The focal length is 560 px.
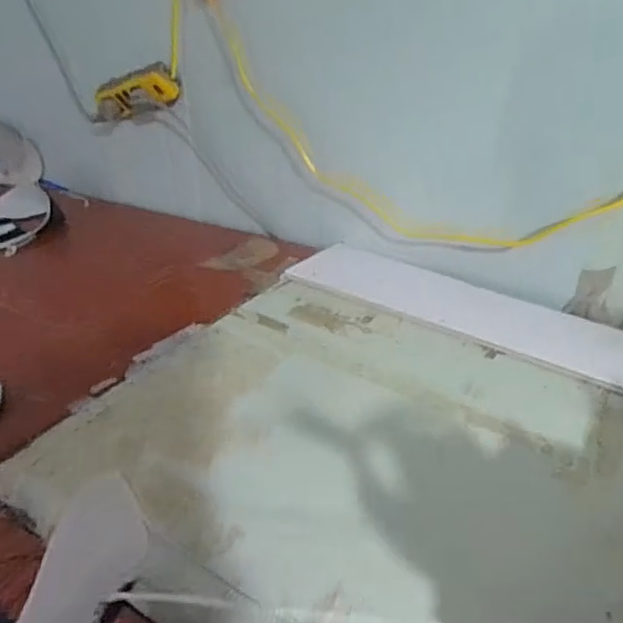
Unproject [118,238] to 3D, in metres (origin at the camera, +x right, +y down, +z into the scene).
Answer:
(-0.338, -0.129, 1.030)

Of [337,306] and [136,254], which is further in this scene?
[136,254]

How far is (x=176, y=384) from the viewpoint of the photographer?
679mm

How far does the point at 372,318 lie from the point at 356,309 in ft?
0.100

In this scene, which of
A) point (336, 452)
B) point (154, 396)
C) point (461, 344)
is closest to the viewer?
point (336, 452)

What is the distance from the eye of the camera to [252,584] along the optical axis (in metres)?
0.462

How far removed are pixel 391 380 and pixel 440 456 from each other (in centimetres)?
11.7

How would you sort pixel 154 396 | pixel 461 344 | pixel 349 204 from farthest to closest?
pixel 349 204 → pixel 461 344 → pixel 154 396

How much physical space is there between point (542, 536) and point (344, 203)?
613 millimetres

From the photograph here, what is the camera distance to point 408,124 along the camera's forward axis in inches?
34.84

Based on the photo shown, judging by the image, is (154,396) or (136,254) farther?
(136,254)

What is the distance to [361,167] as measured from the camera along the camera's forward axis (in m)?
0.919

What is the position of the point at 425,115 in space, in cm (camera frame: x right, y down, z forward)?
(18.1, -30.8, 87.5)

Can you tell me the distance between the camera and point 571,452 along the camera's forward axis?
57.7 cm

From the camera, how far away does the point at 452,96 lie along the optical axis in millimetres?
852

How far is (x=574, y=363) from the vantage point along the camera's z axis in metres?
0.690

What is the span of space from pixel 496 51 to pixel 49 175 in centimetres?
99.7

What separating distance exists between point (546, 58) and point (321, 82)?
0.336 meters

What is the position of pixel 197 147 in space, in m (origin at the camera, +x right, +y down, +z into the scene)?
(-0.212, -0.308, 1.080)

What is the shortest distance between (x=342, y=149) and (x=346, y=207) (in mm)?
94

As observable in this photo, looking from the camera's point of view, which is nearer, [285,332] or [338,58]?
[285,332]

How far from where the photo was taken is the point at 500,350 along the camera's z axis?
2.366ft

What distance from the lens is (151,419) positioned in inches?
24.63
